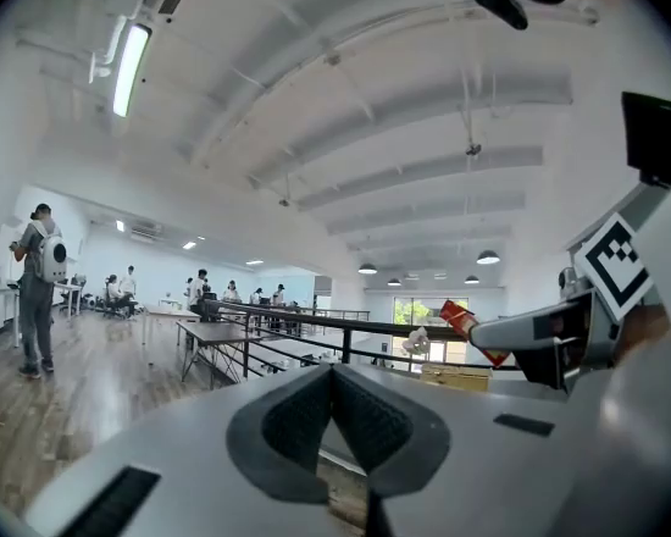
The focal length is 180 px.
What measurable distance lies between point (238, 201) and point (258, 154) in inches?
43.44

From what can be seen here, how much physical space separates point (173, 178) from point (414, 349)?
3.96 meters

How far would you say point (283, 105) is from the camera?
1950 mm

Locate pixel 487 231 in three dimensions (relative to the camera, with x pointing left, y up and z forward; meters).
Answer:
(-4.478, 1.114, 4.564)

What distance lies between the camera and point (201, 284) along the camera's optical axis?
349.0 centimetres

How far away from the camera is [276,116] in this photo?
2.11 m

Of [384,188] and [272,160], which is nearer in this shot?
[272,160]

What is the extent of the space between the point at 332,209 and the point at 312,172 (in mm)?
1477

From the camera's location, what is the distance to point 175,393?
4.188 feet

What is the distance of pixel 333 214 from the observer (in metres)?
5.18

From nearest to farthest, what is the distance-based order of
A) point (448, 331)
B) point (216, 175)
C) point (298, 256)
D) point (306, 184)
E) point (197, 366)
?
1. point (448, 331)
2. point (197, 366)
3. point (216, 175)
4. point (306, 184)
5. point (298, 256)

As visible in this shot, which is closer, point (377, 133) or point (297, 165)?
point (377, 133)

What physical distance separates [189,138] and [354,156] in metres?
2.79

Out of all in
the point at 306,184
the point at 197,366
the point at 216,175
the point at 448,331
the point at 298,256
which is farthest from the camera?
the point at 298,256

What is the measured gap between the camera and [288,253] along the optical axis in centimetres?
455.8

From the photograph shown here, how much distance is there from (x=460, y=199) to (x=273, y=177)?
4229 millimetres

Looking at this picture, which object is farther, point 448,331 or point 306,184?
point 306,184

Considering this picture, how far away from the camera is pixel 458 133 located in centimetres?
223.4

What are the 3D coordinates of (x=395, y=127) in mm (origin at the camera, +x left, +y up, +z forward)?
(-843, 1934, 2133)

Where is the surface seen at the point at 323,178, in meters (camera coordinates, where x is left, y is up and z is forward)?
(0.236, 1.930, 3.732)

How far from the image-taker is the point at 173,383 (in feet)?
4.73

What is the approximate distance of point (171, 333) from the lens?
3308mm

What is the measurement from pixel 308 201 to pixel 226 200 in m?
2.04
